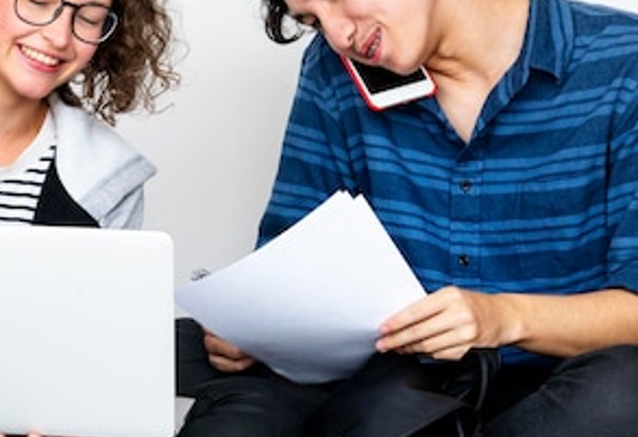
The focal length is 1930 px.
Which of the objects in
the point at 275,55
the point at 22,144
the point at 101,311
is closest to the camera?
the point at 101,311

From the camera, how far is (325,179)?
111 inches

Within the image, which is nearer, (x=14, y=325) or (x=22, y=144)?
(x=14, y=325)

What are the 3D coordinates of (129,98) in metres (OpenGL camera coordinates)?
(-0.27, 0.17, -2.73)

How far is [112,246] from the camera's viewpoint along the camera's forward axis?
208 centimetres

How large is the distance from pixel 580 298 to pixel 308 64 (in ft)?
1.96

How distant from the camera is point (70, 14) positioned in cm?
253

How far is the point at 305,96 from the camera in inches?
112

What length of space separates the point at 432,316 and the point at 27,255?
529 mm

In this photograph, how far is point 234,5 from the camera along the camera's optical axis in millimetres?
3504

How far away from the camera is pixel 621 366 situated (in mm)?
2428

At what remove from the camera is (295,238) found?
7.14 feet

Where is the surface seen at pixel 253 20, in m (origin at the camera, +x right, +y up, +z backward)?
(-0.12, 0.36, -3.52)

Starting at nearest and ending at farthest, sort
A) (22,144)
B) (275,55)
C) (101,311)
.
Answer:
(101,311) < (22,144) < (275,55)

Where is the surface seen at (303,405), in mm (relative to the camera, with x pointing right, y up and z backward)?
(-20, -243, -2499)

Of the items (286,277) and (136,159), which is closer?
(286,277)

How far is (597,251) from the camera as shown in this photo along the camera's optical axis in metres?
2.67

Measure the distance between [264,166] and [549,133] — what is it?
3.27ft

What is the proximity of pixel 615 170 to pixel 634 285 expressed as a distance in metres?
0.18

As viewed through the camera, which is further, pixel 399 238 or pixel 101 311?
pixel 399 238

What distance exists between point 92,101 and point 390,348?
0.70 metres

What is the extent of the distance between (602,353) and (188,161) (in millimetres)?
1277

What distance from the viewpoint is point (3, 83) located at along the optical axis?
2.60 meters
